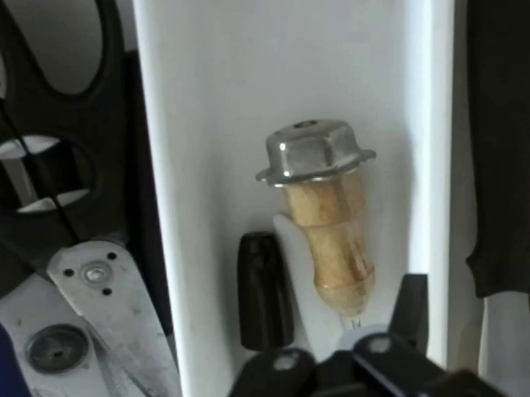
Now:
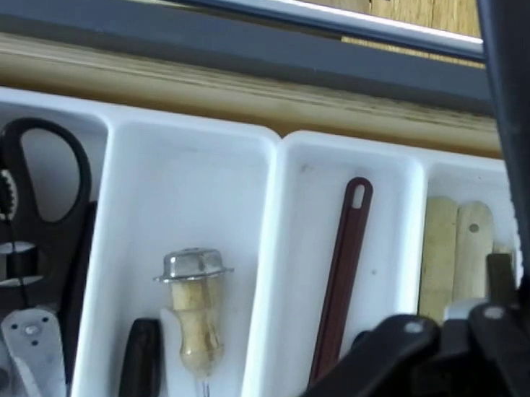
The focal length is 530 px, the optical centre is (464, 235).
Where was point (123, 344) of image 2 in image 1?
[233, 271]
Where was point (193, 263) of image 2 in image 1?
[315, 151]
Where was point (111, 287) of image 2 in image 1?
[197, 196]
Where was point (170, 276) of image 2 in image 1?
[283, 175]
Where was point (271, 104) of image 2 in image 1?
out of view
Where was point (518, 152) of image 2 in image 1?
moved
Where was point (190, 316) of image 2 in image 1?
[323, 234]
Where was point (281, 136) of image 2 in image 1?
out of view
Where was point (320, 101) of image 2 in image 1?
out of view
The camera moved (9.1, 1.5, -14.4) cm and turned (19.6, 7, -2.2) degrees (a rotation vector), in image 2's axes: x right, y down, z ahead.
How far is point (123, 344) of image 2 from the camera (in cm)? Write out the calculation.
Same point in image 1: (233, 271)
Lens distortion: small
Without the rotation = (233, 271) rotated by (-19.6, -7, 2.2) degrees = (120, 463)
Parallax in y = 463 − 344 = 119 px
Pixels from centre = 463 − 235 = 228 px
Depth = (focal length × move down − pixels from centre × move ahead) / parallax = (530 × 1.5 − 228 × (-14.4)) / 119 = (795 − (-3283.2)) / 119 = 4078.2 / 119 = 34.3 cm
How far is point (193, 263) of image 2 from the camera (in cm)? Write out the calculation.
Same point in image 1: (315, 151)
Lens distortion: small
Without the rotation = (315, 151) rotated by (-19.6, -7, 2.2) degrees = (241, 327)
Parallax in y = 327 − 263 = 64 px
Pixels from centre = 327 − 235 = 92 px
Depth = (focal length × move down − pixels from centre × move ahead) / parallax = (530 × 1.5 − 92 × (-14.4)) / 64 = (795 − (-1324.8)) / 64 = 2119.8 / 64 = 33.1 cm
